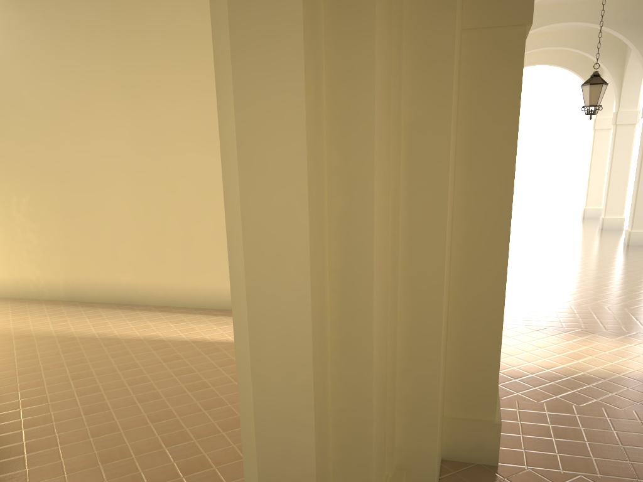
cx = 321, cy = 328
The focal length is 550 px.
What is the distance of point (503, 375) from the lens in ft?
22.9

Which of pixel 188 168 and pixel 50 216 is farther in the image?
pixel 50 216

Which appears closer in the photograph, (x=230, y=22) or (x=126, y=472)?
(x=230, y=22)

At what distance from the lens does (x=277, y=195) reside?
2.64 m

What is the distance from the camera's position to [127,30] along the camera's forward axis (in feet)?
30.6

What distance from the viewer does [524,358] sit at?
24.7 ft

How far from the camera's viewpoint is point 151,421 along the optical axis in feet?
19.6

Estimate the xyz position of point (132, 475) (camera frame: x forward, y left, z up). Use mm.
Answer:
(4948, 1698, -1321)

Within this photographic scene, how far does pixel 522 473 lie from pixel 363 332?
2.63 meters

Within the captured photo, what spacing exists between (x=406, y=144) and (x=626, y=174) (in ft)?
62.8

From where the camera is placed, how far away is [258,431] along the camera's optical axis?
3.07 m

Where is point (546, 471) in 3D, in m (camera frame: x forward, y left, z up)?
(4.87, -1.99, -1.26)

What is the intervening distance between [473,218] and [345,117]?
1996 mm

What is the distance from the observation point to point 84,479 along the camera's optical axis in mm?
4893

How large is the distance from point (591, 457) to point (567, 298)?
246 inches

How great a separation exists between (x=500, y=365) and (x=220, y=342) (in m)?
4.13

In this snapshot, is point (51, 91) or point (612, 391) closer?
point (612, 391)

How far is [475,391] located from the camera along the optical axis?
4865 mm

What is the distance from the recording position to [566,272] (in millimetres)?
12948

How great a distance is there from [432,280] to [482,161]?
1276mm

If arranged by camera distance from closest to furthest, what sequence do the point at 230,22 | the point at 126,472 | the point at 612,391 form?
1. the point at 230,22
2. the point at 126,472
3. the point at 612,391

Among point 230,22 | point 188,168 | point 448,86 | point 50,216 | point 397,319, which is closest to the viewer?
point 230,22

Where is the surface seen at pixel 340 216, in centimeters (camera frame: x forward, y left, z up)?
(295, -10, 60)
